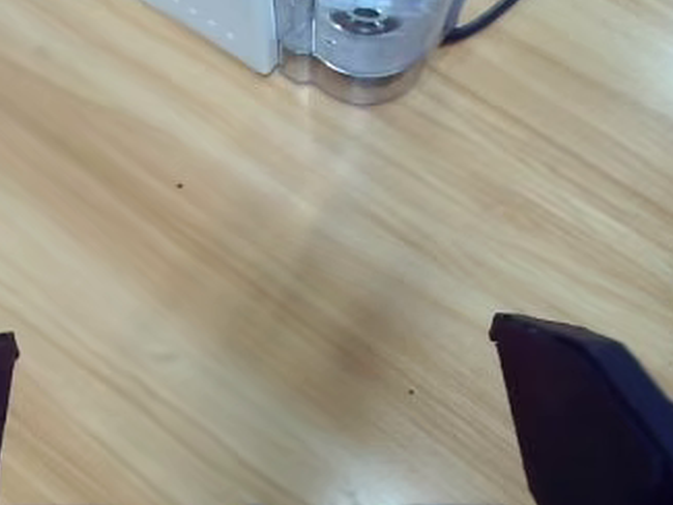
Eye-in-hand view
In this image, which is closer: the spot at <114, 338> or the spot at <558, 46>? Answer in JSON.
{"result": "spot at <114, 338>"}
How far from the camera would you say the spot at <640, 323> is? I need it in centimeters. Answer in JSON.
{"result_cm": 31.7}
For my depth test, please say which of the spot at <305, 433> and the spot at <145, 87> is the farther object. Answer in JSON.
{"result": "spot at <145, 87>"}
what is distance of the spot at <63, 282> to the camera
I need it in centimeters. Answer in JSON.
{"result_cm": 31.2}
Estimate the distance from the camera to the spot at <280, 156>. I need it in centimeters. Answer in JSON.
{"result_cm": 33.8}
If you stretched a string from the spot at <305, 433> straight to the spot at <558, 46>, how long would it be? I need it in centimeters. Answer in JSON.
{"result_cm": 24.0}
